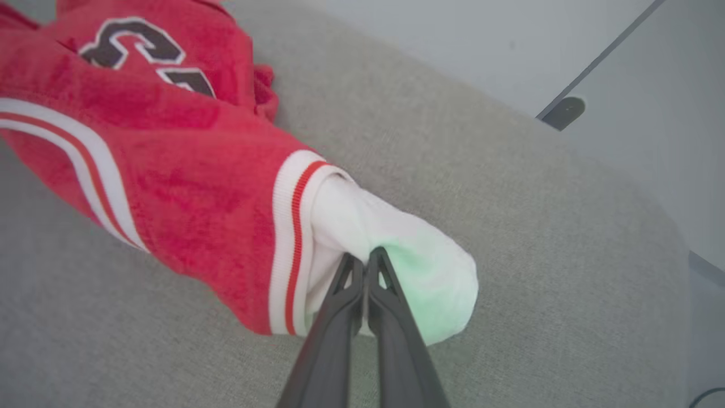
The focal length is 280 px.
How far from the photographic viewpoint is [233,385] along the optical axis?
0.158m

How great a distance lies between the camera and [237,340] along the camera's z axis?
0.165 meters

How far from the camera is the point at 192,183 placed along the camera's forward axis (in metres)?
0.118

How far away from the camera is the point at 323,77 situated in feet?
0.816

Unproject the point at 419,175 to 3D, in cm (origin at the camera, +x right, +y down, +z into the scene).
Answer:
(4.4, -3.9, 22.2)

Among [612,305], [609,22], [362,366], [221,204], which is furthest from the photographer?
[609,22]

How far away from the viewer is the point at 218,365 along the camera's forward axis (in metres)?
0.160

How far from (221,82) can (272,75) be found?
0.213ft

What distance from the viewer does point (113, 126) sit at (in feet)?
0.421

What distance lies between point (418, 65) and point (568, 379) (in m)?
0.297

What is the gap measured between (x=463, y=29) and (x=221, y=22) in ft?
1.123

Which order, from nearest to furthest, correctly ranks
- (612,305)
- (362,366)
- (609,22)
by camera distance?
1. (362,366)
2. (612,305)
3. (609,22)

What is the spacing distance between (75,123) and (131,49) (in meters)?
0.057

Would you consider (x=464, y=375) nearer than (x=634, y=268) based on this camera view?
Yes

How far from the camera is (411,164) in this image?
225 millimetres

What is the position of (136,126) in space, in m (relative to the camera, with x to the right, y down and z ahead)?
(-0.109, -0.047, 0.131)

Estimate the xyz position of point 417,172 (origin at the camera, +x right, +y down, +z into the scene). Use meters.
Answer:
(0.043, -0.041, 0.223)

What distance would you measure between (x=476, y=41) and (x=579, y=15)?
12.2cm

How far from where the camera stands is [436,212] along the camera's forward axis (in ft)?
0.695

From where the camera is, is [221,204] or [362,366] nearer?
[221,204]

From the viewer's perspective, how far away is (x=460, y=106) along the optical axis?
0.872 ft

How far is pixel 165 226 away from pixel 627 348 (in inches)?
12.23
